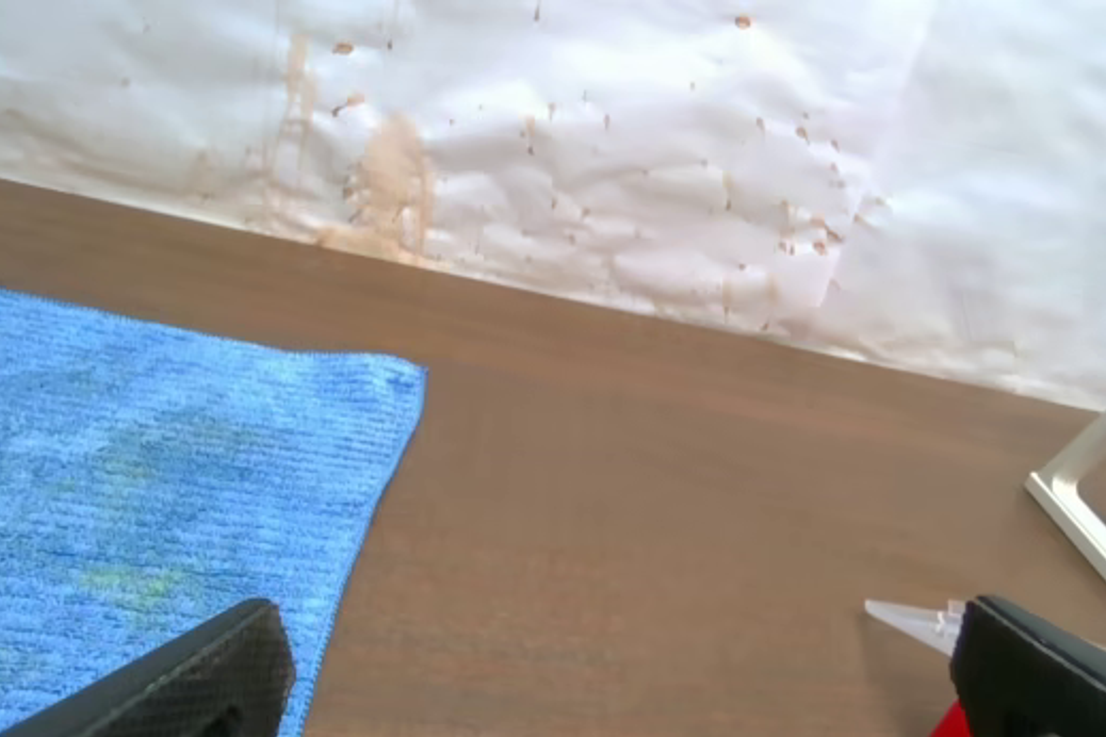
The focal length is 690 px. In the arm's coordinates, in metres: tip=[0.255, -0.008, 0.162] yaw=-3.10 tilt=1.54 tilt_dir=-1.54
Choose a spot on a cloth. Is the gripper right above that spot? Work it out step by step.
Cloth: pixel (167, 459)
Going straight down, the gripper lands: below the picture
Error right in the picture ≈ -0.185 m
Error up in the picture ≈ 0.188 m
Picture right, in the arm's axes = (cos(yaw), sin(yaw)) = (cos(-3.10), sin(-3.10)) = (-0.999, -0.042)
Picture up, in the arm's axes = (-sin(yaw), cos(yaw)) = (0.042, -0.999)
Move = error right × picture right + error up × picture up = -0.185 × (-0.999, -0.042) + 0.188 × (0.042, -0.999) = (0.193, -0.180) m
Target = tip + move = (0.255, -0.008) + (0.193, -0.180) = (0.448, -0.188) m
Distance to move = √(0.193² + (-0.180)²) = 0.264 m
Lined up (within 0.02 m)? 0.264 ≥ 0.02, so no
